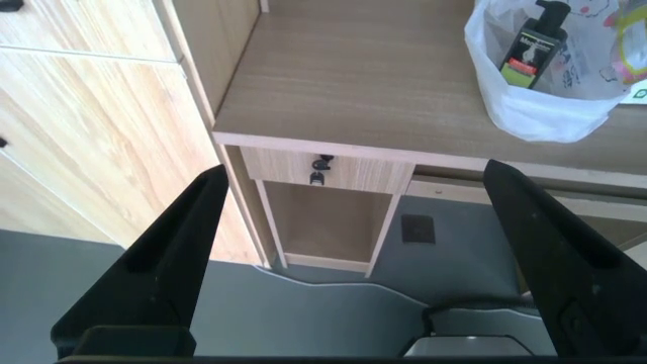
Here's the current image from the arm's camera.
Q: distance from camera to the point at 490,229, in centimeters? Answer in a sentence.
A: From the viewpoint of this photo, the point at 490,229 is 115.6 cm away.
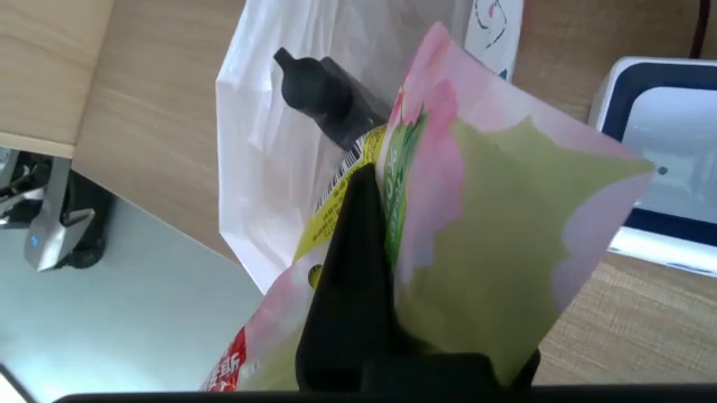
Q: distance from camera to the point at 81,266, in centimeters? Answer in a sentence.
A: From the viewpoint of this photo, the point at 81,266 is 148.5 cm away.
